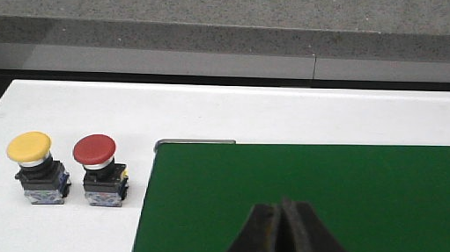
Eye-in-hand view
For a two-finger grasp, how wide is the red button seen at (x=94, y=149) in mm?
37
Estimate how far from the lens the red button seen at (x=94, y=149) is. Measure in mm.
411
